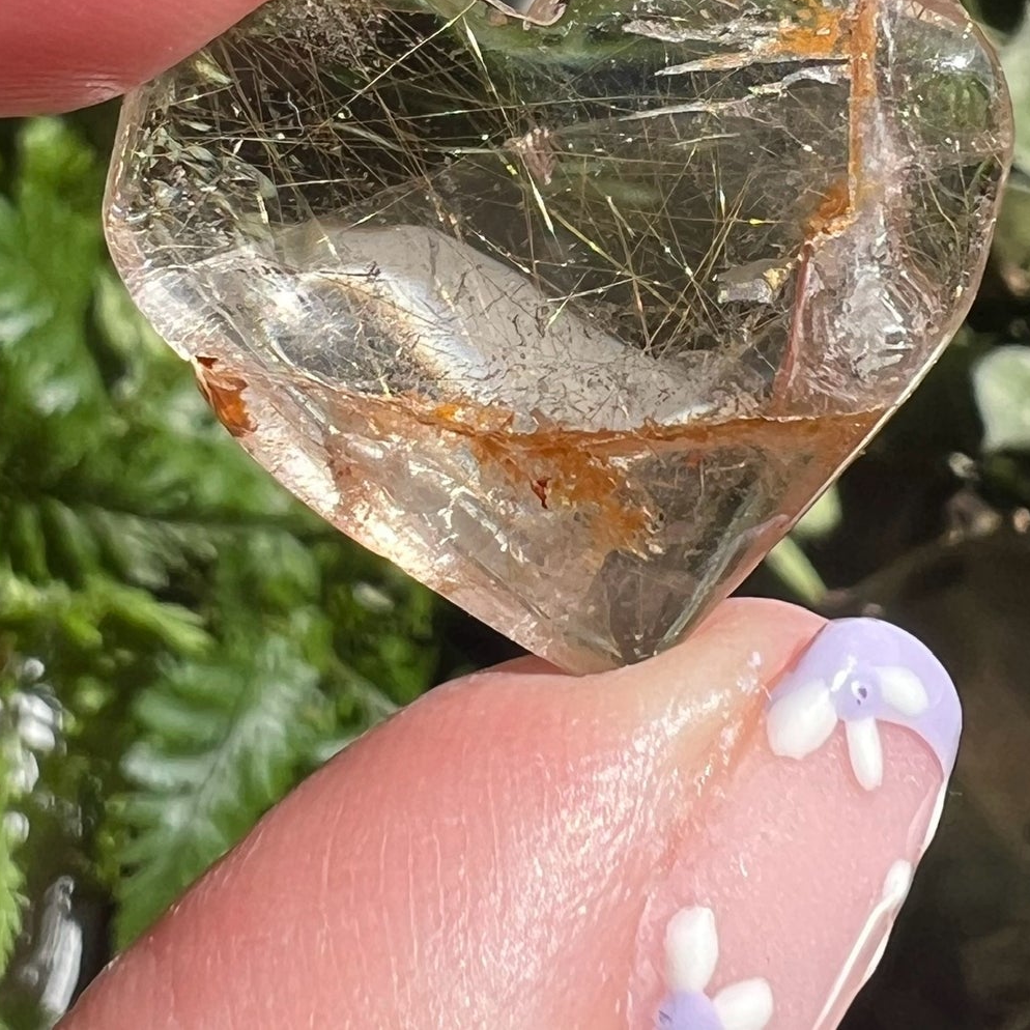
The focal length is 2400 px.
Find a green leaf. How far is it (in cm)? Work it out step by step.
Position in the image: (211, 764)
Opposite edges: (116, 928), (286, 638)
Size in the image = √((286 − 116)² + (928 − 638)²) = 336 px
Actual size ≈ 1.7 cm
Distance from the camera = focal length × actual size / size in the image = 2400 × 1.7 / 336 = 12.1 cm
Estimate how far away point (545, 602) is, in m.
0.105
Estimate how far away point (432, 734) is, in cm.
10.5
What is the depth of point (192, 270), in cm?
10.0
